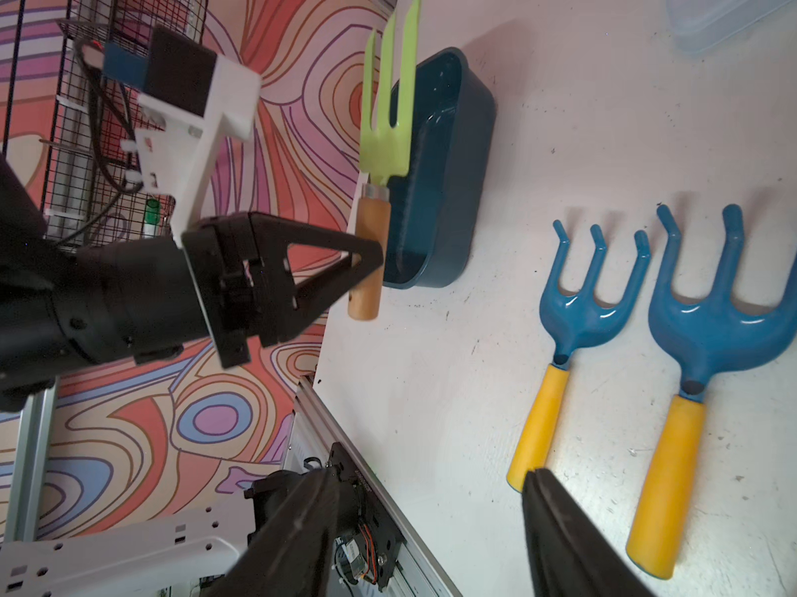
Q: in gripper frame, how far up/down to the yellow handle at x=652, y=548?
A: It's 129 millimeters down in the gripper's frame.
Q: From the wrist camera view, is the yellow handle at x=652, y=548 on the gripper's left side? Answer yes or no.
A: no
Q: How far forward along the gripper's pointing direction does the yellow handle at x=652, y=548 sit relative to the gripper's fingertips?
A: 57 millimeters or so.
